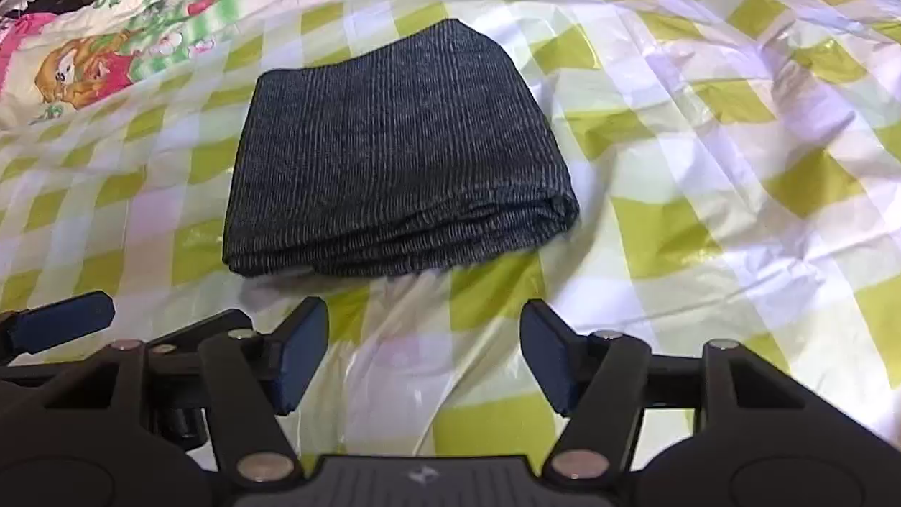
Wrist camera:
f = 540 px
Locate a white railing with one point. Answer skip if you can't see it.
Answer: skip
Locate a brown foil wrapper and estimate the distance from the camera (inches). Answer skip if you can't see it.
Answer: skip
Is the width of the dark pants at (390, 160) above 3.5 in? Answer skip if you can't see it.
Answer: Yes.
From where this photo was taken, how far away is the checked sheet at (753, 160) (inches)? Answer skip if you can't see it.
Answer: 11.9
